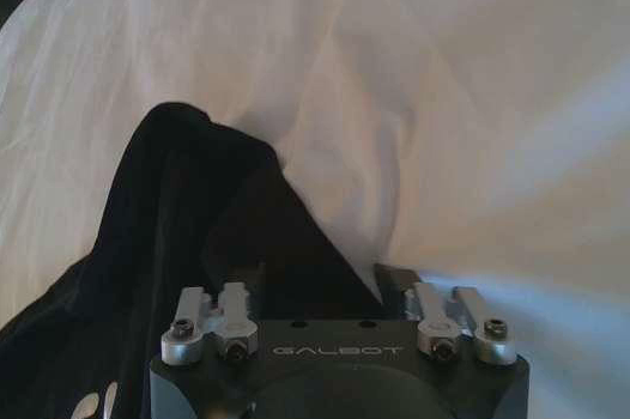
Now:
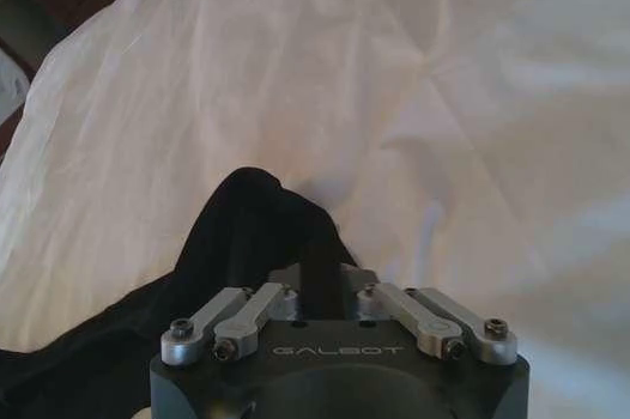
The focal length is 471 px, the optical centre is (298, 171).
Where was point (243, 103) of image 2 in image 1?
[178, 39]
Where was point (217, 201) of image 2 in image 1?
[136, 148]
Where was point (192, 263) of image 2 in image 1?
[118, 226]
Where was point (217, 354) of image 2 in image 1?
on the gripper
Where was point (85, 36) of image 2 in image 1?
[31, 2]
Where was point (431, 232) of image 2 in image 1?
[387, 151]
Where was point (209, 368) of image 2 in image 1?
on the gripper
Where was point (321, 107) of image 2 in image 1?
[258, 26]
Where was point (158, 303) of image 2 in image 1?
[87, 276]
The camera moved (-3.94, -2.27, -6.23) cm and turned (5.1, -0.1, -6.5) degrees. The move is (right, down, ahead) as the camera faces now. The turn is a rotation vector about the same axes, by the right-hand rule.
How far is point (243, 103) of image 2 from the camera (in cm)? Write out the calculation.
In image 1: (178, 39)
Lens distortion: small
With the camera's turn undone = (178, 39) rotated by (-5.1, 0.1, 6.5) degrees = (194, 71)
Shift in x = 194 - 243 = -49 px
Pixels from centre = 194 - 298 = -104 px
Depth = (focal length * move right - pixels from centre * move ahead) / shift = (471 * (-3.94) - (-104) * (-6.23)) / (-49) = (-1855.74 - 647.92) / (-49) = -2503.66 / (-49) = 51.1 cm
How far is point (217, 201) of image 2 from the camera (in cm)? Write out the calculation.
In image 1: (136, 148)
Lens distortion: small
With the camera's turn undone = (136, 148) rotated by (-5.1, 0.1, 6.5) degrees = (139, 172)
Shift in x = 139 - 217 = -78 px
Pixels from centre = 139 - 298 = -159 px
Depth = (focal length * move right - pixels from centre * move ahead) / shift = (471 * (-3.94) - (-159) * (-6.23)) / (-78) = (-1855.74 - 990.57) / (-78) = -2846.31 / (-78) = 36.5 cm
